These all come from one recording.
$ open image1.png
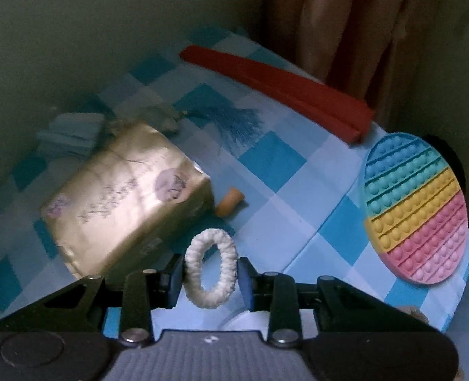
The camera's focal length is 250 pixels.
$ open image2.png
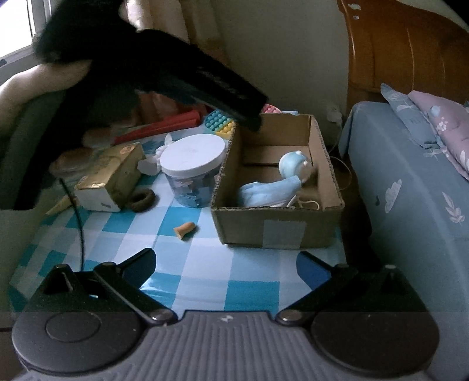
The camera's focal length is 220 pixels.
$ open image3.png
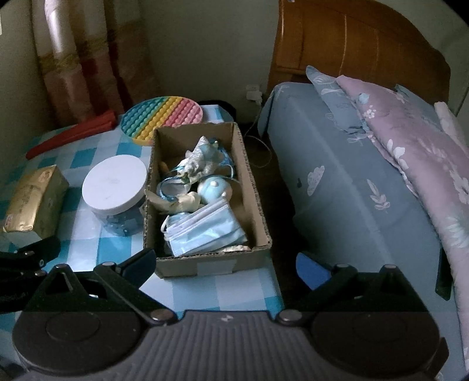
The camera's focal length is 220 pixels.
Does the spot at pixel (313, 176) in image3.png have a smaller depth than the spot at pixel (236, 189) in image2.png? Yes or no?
No
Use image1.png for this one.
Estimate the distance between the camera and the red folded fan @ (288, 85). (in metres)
Roughly 0.296 metres
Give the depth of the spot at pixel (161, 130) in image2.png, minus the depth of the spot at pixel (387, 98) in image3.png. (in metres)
-0.110 metres
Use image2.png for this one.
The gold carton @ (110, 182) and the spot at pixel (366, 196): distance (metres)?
Roughly 0.874 metres
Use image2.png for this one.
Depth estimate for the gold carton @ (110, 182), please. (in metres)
Roughly 0.311 metres
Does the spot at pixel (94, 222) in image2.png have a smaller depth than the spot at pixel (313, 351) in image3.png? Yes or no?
No
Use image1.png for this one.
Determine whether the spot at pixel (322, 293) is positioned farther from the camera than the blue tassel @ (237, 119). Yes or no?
No
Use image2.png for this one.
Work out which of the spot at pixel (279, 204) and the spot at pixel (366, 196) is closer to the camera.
The spot at pixel (279, 204)
